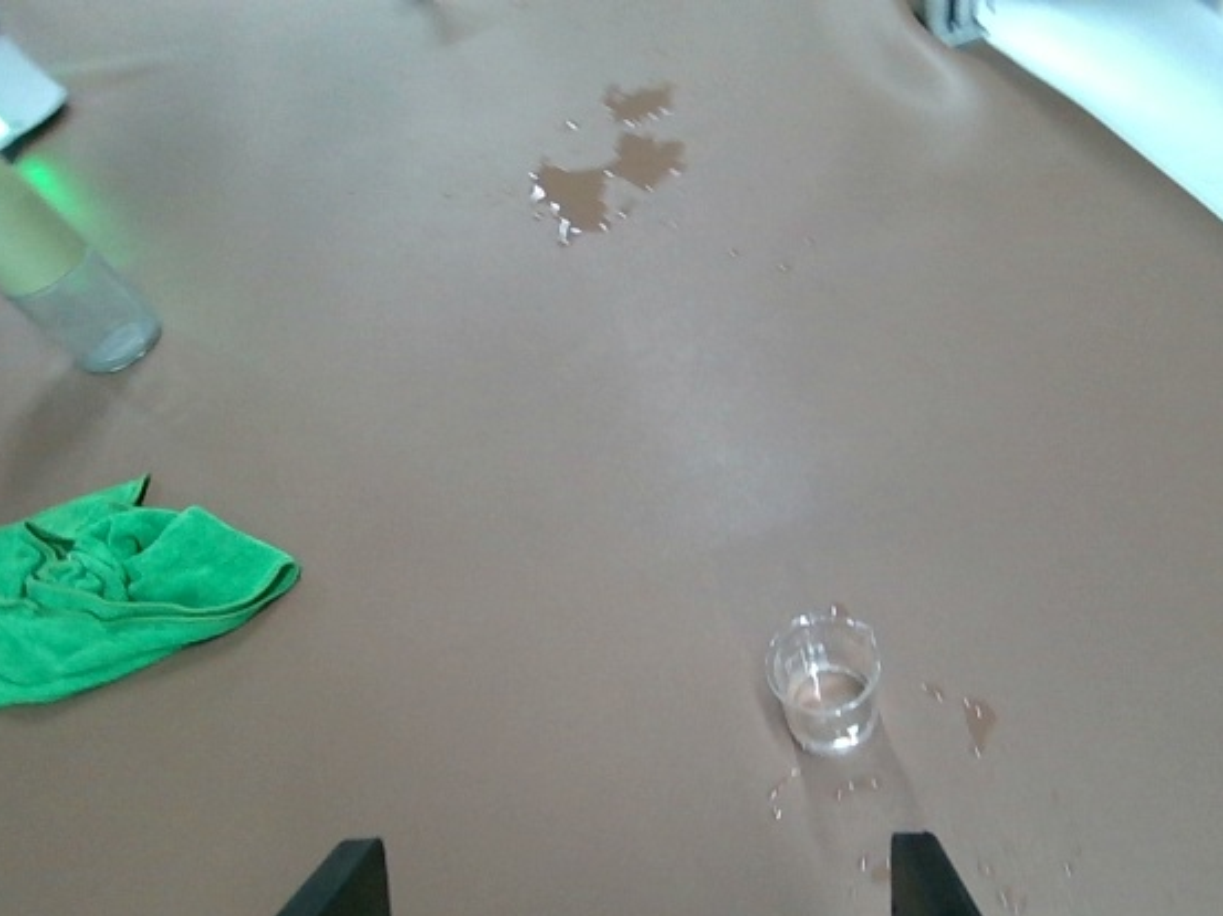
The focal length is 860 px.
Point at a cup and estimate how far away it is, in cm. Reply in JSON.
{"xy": [823, 662], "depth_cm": 43.7}
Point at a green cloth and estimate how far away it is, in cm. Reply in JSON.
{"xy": [102, 585], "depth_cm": 53.0}
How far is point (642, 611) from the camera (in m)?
0.480
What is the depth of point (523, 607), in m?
0.497
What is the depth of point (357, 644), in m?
0.505
